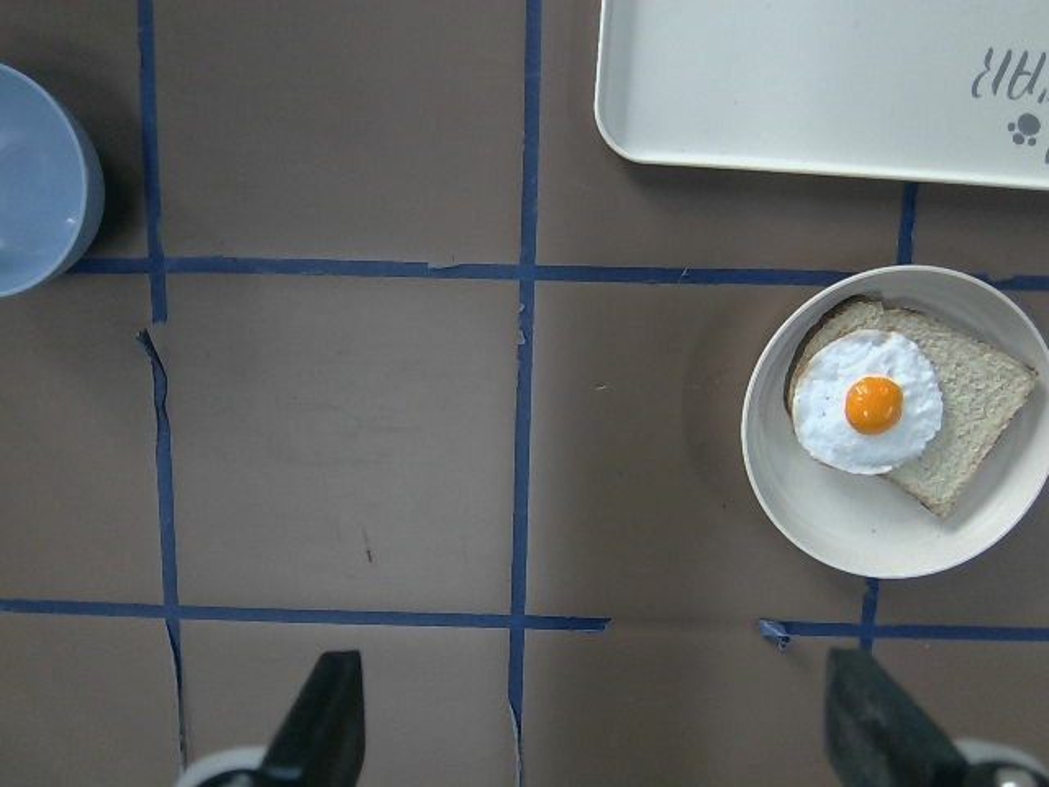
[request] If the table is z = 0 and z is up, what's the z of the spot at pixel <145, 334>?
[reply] Its height is 0 millimetres.
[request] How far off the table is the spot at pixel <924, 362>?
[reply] Its height is 25 millimetres.
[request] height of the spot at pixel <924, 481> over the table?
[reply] It's 19 millimetres up.
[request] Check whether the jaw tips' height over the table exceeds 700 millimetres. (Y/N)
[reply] N
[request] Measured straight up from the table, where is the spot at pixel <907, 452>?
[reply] It's 28 millimetres up.
